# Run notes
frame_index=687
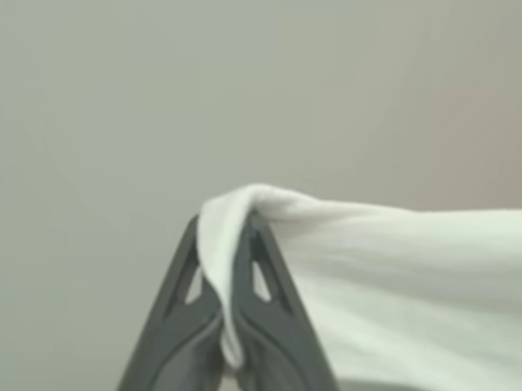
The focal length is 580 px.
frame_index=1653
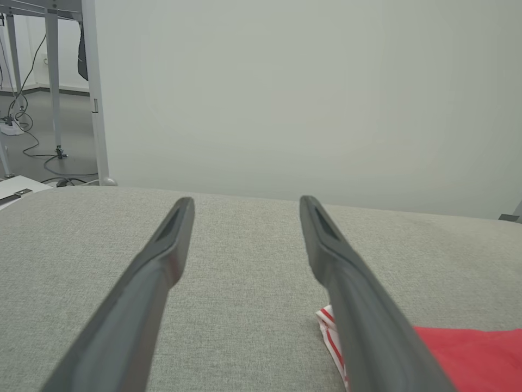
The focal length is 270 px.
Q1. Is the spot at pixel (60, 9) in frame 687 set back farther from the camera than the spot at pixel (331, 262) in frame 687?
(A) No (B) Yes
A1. (B)

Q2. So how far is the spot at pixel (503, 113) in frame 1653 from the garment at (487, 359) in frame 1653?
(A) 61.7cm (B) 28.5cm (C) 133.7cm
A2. (A)

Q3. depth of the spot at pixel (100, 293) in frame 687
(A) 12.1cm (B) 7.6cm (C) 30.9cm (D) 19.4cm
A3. (C)

